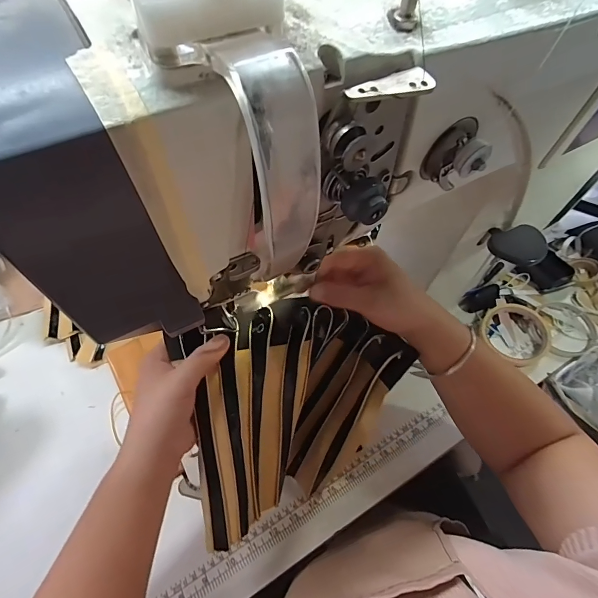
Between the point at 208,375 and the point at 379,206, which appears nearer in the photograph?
the point at 379,206

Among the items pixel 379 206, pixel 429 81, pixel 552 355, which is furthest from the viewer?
pixel 552 355

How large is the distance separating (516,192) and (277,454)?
1.080ft

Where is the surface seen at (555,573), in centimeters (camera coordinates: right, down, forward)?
(17.2, 18.4, 25.0)

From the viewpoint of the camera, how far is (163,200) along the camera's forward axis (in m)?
0.147

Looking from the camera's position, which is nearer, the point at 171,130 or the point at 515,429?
the point at 171,130

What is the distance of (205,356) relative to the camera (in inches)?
12.18

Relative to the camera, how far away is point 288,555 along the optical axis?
39.6 cm

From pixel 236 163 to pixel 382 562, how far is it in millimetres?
324

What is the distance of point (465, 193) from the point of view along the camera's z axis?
0.341m

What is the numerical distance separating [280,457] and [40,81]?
1.106 ft

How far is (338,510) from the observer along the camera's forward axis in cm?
41.7

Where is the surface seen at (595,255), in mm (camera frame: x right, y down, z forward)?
(481, -71, 606)

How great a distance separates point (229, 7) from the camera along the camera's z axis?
0.116 metres

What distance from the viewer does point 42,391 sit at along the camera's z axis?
0.506m

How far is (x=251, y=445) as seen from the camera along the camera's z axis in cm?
33.8

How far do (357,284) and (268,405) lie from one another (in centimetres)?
13.8

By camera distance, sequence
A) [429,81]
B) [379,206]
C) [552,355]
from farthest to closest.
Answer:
[552,355], [379,206], [429,81]

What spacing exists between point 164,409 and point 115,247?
0.165 meters

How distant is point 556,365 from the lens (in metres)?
0.508

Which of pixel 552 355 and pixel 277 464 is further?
pixel 552 355

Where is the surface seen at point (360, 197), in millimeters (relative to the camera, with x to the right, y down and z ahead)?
(29, -47, 174)

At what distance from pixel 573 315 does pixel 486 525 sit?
0.344 meters
